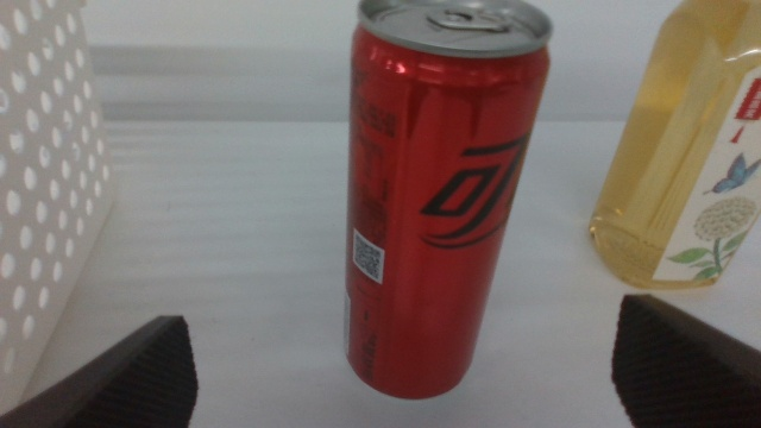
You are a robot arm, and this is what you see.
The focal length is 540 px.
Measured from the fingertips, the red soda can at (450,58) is 7 centimetres away.
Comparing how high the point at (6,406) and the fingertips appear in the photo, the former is lower.
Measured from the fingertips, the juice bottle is 18 centimetres away.
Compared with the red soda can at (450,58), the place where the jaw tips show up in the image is lower.
